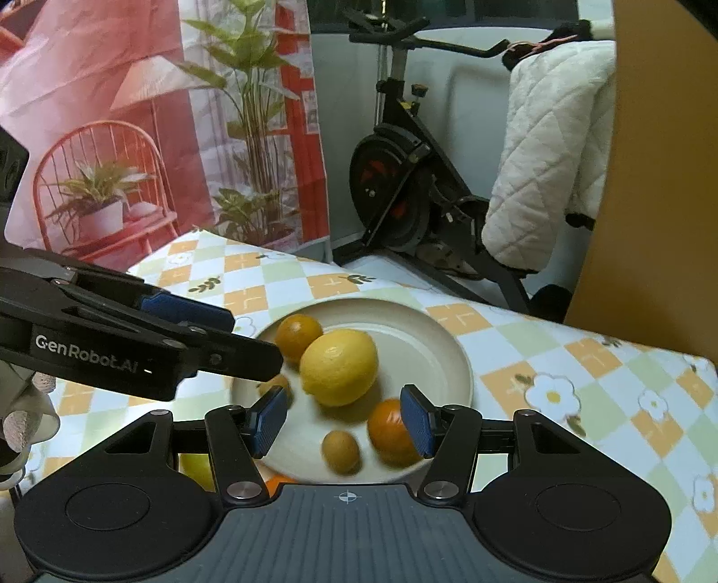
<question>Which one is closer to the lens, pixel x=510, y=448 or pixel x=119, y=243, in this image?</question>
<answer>pixel x=510, y=448</answer>
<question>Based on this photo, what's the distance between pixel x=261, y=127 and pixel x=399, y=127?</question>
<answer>46.7 cm</answer>
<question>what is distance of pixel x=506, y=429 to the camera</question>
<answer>8.5 cm</answer>
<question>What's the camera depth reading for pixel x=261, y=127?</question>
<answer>86.3 cm</answer>
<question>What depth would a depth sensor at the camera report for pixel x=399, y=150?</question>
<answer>103.0 cm</answer>
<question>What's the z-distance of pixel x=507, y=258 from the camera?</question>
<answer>63.4 cm</answer>
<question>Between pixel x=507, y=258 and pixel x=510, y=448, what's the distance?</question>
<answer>64.3 cm</answer>
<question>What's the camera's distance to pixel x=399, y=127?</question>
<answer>101.2 cm</answer>
